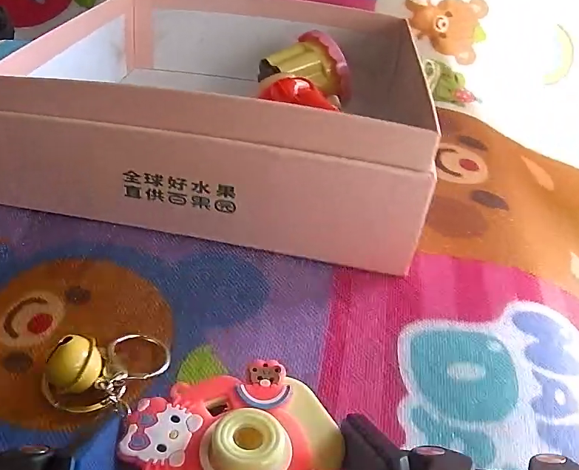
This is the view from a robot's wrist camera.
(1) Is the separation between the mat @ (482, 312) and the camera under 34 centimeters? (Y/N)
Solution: Y
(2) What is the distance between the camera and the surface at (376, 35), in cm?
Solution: 35.7 centimeters
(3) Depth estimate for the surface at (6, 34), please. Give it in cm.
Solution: 35.9 centimeters
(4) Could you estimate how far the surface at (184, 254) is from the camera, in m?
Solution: 0.232 meters
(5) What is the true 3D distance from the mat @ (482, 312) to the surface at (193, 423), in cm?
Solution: 14.5 centimeters
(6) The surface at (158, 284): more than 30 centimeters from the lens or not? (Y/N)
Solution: N
